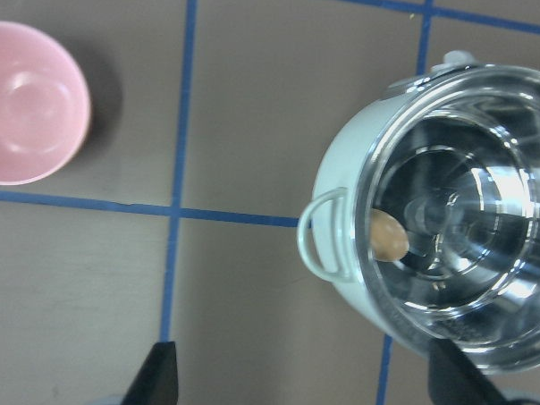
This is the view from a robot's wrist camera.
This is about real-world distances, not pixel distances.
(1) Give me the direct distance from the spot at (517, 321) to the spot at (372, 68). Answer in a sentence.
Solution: The real-world distance between the spot at (517, 321) and the spot at (372, 68) is approximately 0.276 m.
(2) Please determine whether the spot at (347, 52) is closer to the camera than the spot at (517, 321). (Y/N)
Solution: N
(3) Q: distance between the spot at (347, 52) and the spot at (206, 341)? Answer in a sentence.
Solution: The spot at (206, 341) lies at a distance from the spot at (347, 52) of about 0.333 m.
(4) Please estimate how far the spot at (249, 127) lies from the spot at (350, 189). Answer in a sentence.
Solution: A straight line from the spot at (249, 127) to the spot at (350, 189) would be 0.148 m long.
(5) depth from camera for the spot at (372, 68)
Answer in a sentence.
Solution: By my estimate, the spot at (372, 68) is 0.430 m from the camera.
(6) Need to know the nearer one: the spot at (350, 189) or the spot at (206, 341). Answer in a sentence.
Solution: From the camera's viewpoint, the closer of the spot at (350, 189) and the spot at (206, 341) is the spot at (350, 189).
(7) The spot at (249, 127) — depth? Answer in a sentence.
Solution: From the lens, the spot at (249, 127) is about 0.419 m away.
